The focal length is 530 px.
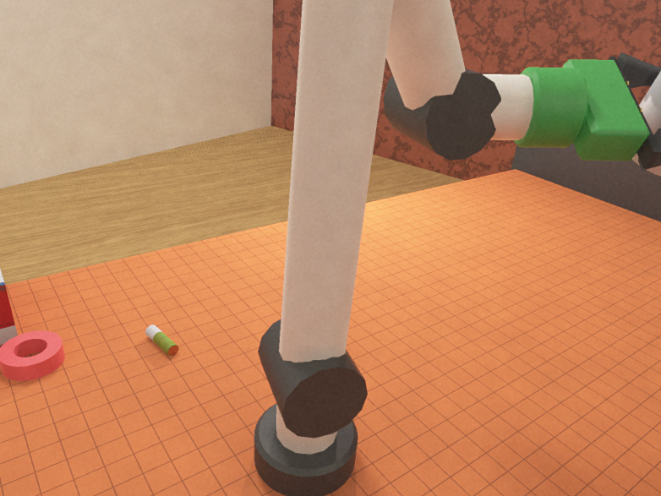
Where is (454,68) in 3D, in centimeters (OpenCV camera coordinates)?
(9.2, -13.3, 39.2)

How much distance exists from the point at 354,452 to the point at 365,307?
0.902ft

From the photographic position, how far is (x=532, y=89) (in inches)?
16.85

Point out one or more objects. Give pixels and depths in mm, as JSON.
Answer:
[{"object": "battery", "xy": [161, 340], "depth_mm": 601}]

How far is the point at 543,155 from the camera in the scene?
123.6 centimetres

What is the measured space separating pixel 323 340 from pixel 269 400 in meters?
0.187

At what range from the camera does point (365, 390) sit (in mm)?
418

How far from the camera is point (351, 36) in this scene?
0.298 m

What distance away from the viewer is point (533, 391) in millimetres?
586

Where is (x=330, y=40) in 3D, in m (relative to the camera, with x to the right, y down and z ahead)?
(0.000, -0.118, 0.301)

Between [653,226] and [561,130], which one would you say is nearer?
[561,130]

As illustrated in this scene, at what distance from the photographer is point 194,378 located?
22.36 inches

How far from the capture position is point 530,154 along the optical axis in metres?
1.263

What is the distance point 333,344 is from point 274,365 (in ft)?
0.181

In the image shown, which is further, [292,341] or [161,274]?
[161,274]

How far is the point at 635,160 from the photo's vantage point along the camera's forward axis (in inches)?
18.92

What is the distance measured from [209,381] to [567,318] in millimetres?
483

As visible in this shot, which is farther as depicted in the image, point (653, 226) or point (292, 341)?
point (653, 226)
